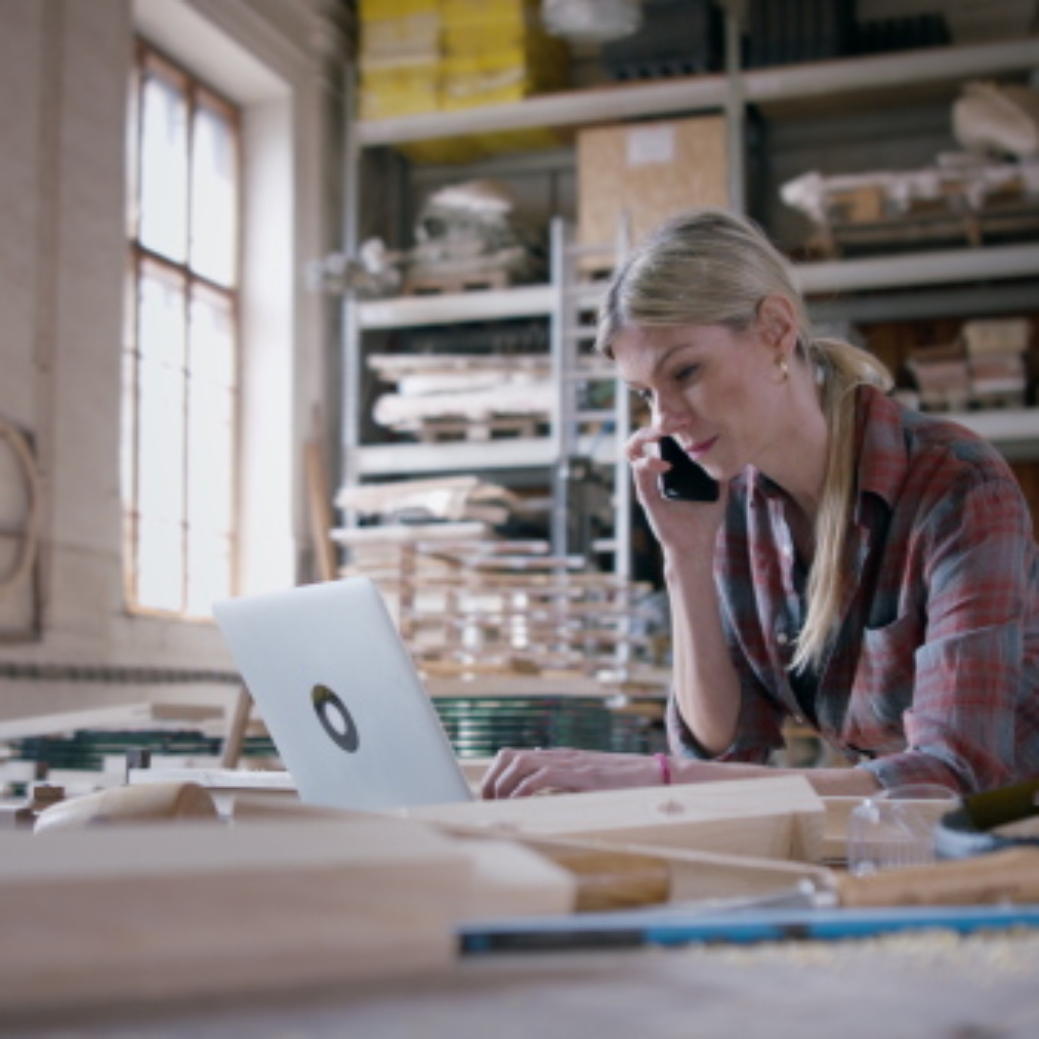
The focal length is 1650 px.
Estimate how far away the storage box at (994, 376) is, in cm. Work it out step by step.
Endpoints: (969, 375), (1027, 375)
Physical span ≈ 32.6 cm
Apparent span = 1027 − 969 = 58 px
Distance from the camera = focal length × physical span / apparent span = 1650 × 32.6 / 58 = 927.4 cm
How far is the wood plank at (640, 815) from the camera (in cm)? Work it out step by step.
Endpoints: (406, 809), (823, 847)
Physical span ≈ 38.9 cm
Apparent span = √((823 − 406)² + (847 − 809)²) = 419 px
Distance from the camera = focal length × physical span / apparent span = 1650 × 38.9 / 419 = 153.2 cm
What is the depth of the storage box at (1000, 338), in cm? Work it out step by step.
Endpoints: (962, 338), (1031, 335)
Physical span ≈ 39.0 cm
Apparent span = √((1031 − 962)² + (338 − 335)²) = 69 px
Distance from the camera = focal length × physical span / apparent span = 1650 × 39.0 / 69 = 932.6 cm
